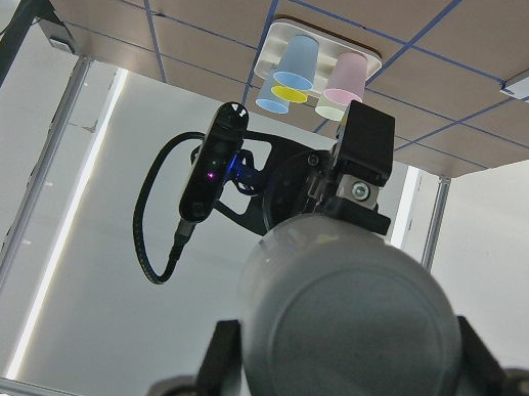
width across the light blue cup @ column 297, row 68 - 2.5 inches
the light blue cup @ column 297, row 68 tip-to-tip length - 3.9 inches
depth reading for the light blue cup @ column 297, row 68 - 33.8 inches
